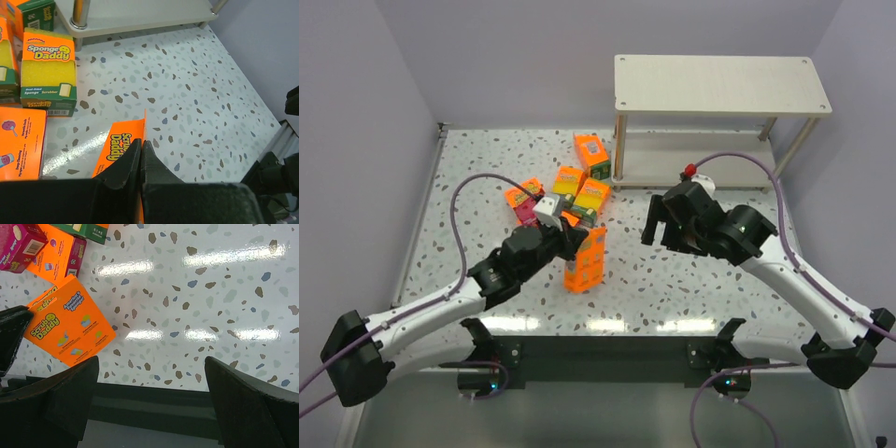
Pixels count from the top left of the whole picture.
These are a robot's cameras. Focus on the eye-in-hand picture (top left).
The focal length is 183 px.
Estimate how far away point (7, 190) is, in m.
0.03
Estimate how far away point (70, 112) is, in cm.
30.2
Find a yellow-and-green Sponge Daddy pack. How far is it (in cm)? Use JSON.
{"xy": [49, 70], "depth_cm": 26.7}
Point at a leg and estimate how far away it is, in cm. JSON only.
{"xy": [80, 14], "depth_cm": 30.3}
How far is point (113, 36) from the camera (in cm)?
44.3
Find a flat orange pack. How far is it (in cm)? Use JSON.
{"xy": [21, 140], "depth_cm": 23.8}
